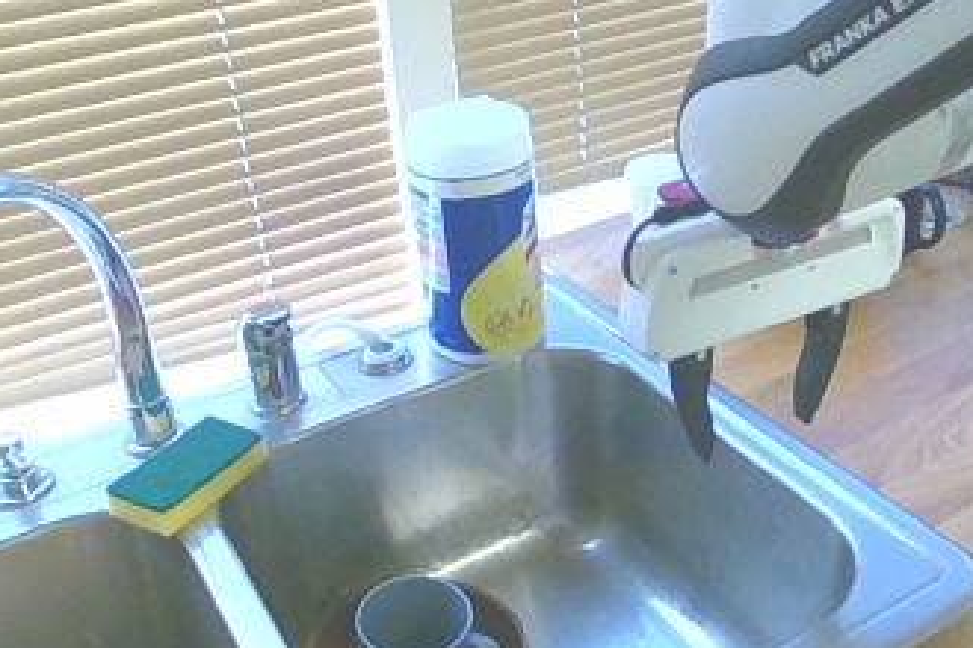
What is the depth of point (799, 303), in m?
0.745
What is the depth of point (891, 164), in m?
0.556
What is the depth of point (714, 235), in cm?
69.5
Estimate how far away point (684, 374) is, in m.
0.748
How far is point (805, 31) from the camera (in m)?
0.511
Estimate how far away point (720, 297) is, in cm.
71.2
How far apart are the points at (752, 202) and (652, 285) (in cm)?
15.2
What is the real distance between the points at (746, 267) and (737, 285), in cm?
1.2
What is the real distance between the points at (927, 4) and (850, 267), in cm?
32.2
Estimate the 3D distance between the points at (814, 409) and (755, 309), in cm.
11.9
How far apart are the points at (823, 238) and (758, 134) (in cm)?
22.7
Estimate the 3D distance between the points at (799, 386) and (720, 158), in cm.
31.6
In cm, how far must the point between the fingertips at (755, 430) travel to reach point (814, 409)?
4.3
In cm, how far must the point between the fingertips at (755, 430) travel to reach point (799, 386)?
4.5
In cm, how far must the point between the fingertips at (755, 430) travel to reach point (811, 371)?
5.6
